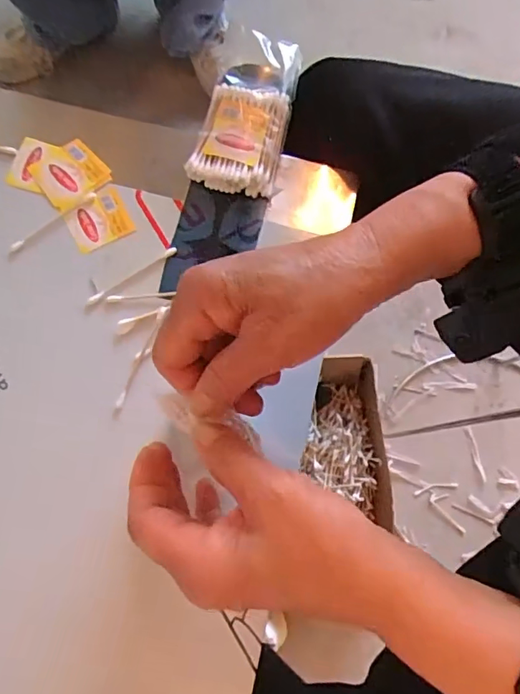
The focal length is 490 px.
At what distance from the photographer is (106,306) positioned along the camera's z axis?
0.344m

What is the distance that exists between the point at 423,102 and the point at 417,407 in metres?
0.529

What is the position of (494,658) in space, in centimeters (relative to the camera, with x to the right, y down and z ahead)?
(8.8, 11.7, 18.5)

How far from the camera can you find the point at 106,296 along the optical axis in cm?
34.4

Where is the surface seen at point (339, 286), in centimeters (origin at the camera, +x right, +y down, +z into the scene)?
(3.4, -2.6, 21.0)

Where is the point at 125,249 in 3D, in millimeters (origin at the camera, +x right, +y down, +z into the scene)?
(-97, -70, 354)

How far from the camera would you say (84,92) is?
0.959 metres

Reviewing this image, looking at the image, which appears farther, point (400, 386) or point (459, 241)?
point (400, 386)

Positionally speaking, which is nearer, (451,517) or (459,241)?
(459,241)

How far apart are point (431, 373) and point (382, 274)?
2.120 ft

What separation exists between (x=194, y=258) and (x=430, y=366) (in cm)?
57.3

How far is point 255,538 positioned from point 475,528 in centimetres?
66.4

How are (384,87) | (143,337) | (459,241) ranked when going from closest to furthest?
(459,241)
(143,337)
(384,87)

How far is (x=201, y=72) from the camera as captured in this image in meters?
0.916

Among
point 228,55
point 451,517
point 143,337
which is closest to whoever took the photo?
point 143,337

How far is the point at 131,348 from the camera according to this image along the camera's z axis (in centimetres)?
33.6

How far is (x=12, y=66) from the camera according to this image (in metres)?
0.892

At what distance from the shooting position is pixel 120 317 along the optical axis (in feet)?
1.118

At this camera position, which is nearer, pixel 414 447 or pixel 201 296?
pixel 201 296

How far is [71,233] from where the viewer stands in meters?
0.357

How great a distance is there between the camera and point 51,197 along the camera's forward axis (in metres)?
0.362

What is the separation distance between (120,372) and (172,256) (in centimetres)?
9.1

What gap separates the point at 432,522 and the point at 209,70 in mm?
874
